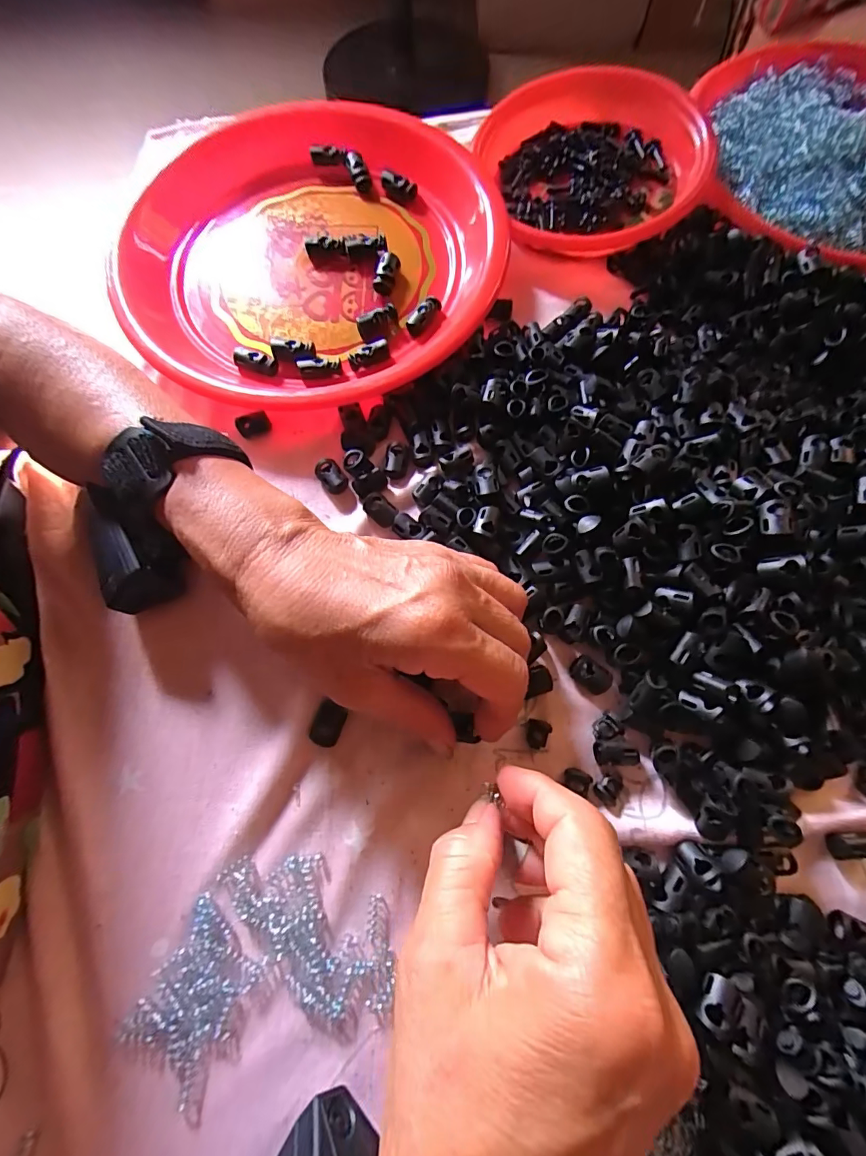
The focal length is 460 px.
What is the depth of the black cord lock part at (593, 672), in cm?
24.0
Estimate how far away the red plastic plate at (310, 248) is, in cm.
31.7
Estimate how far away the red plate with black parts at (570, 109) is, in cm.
33.4
